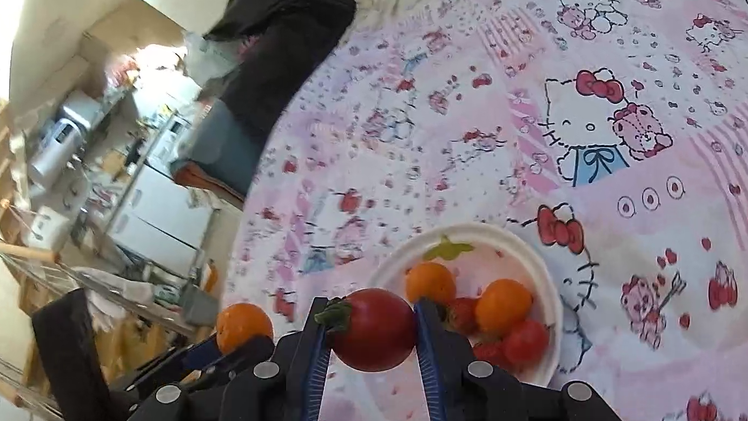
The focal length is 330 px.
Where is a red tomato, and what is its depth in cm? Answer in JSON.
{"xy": [370, 325], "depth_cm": 11.5}
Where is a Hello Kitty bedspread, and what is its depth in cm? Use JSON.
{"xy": [610, 96], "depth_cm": 23.4}
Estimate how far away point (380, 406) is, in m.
0.260
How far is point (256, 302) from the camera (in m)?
0.434
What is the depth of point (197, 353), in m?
0.210
